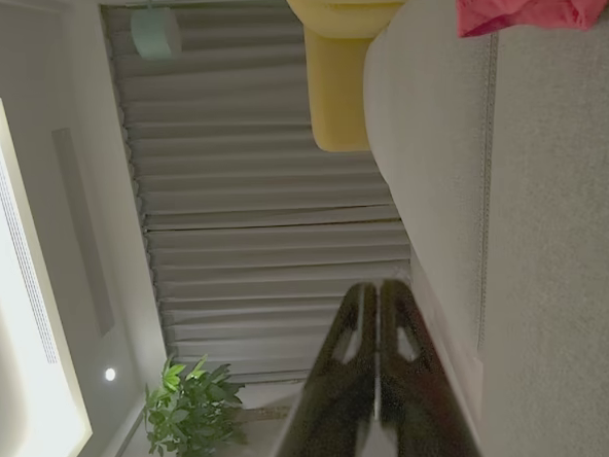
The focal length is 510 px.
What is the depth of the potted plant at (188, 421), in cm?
343.5
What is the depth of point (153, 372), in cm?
425.9
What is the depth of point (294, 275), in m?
4.087
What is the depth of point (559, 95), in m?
0.248
